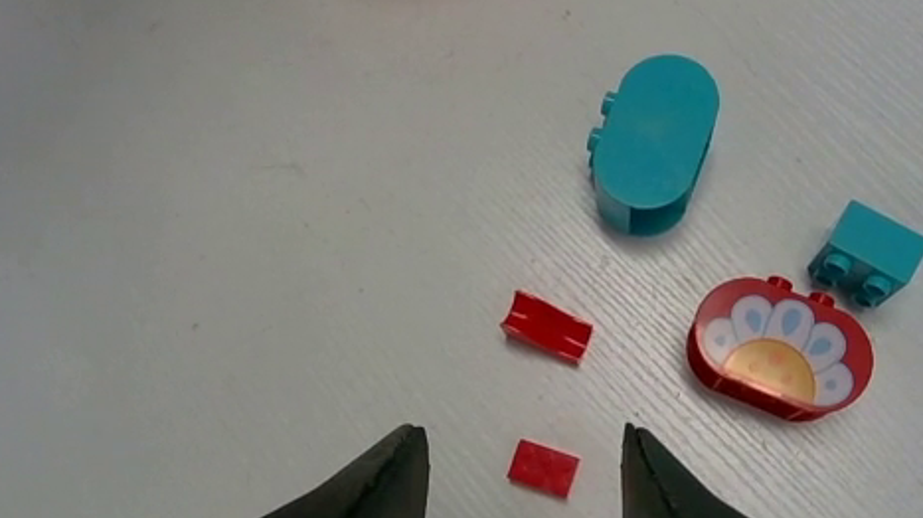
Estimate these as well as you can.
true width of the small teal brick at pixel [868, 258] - 3.1 cm.
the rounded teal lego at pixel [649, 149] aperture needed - 4.0 cm.
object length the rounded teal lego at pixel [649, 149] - 6.9 cm.
